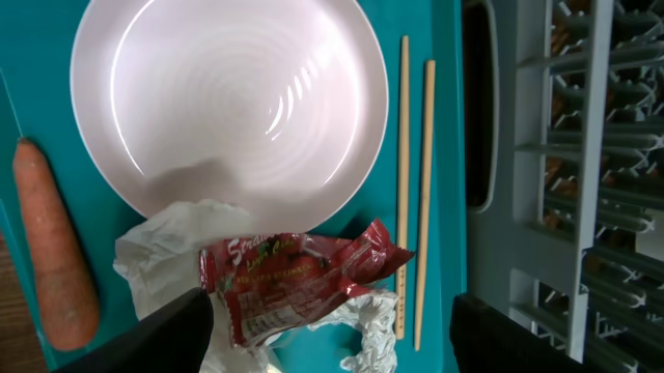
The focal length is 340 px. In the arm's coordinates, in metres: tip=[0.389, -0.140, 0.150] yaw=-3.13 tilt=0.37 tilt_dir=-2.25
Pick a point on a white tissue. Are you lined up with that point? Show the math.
White tissue: pixel (367, 314)
Spot straight below the gripper: (281, 199)
Offset right in the image ≈ 0.050 m
Offset up in the image ≈ -0.069 m
Image right, in the arm's axes = (cos(yaw), sin(yaw)) = (cos(-3.13), sin(-3.13)) = (-1.000, -0.012)
Image up, in the arm's axes = (-sin(yaw), cos(yaw)) = (0.012, -1.000)
Move = offset right × image right + offset up × image up = 0.050 × (-1.000, -0.012) + (-0.069) × (0.012, -1.000) = (-0.051, 0.068) m
New position = tip + move = (0.389, -0.140) + (-0.051, 0.068) = (0.338, -0.072) m
Length of the move = √((-0.051)² + 0.068²) = 0.085 m
Lined up (within 0.02 m)? 0.085 ≥ 0.02, so no
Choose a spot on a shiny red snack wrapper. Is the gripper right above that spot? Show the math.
Shiny red snack wrapper: pixel (284, 276)
Spot straight below the gripper: (281, 199)
Offset right in the image ≈ -0.002 m
Offset up in the image ≈ -0.044 m
Image right, in the arm's axes = (cos(yaw), sin(yaw)) = (cos(-3.13), sin(-3.13)) = (-1.000, -0.012)
Image up, in the arm's axes = (-sin(yaw), cos(yaw)) = (0.012, -1.000)
Move = offset right × image right + offset up × image up = -0.002 × (-1.000, -0.012) + (-0.044) × (0.012, -1.000) = (0.001, 0.044) m
New position = tip + move = (0.389, -0.140) + (0.001, 0.044) = (0.390, -0.096) m
Length of the move = √(0.001² + 0.044²) = 0.044 m
Lined up (within 0.02 m)? 0.044 ≥ 0.02, so no
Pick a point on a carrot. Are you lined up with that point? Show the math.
Carrot: pixel (67, 300)
Spot straight below the gripper: (281, 199)
Offset right in the image ≈ -0.129 m
Offset up in the image ≈ -0.054 m
Image right, in the arm's axes = (cos(yaw), sin(yaw)) = (cos(-3.13), sin(-3.13)) = (-1.000, -0.012)
Image up, in the arm's axes = (-sin(yaw), cos(yaw)) = (0.012, -1.000)
Move = offset right × image right + offset up × image up = -0.129 × (-1.000, -0.012) + (-0.054) × (0.012, -1.000) = (0.128, 0.056) m
New position = tip + move = (0.389, -0.140) + (0.128, 0.056) = (0.517, -0.084) m
Length of the move = √(0.128² + 0.056²) = 0.140 m
Lined up (within 0.02 m)? 0.140 ≥ 0.02, so no
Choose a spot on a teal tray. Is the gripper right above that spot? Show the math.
Teal tray: pixel (37, 21)
Spot straight below the gripper: (281, 199)
Offset right in the image ≈ -0.136 m
Offset up in the image ≈ 0.108 m
Image right, in the arm's axes = (cos(yaw), sin(yaw)) = (cos(-3.13), sin(-3.13)) = (-1.000, -0.012)
Image up, in the arm's axes = (-sin(yaw), cos(yaw)) = (0.012, -1.000)
Move = offset right × image right + offset up × image up = -0.136 × (-1.000, -0.012) + 0.108 × (0.012, -1.000) = (0.137, -0.106) m
New position = tip + move = (0.389, -0.140) + (0.137, -0.106) = (0.526, -0.246) m
Length of the move = √(0.137² + (-0.106)²) = 0.173 m
Lined up (within 0.02 m)? 0.173 ≥ 0.02, so no
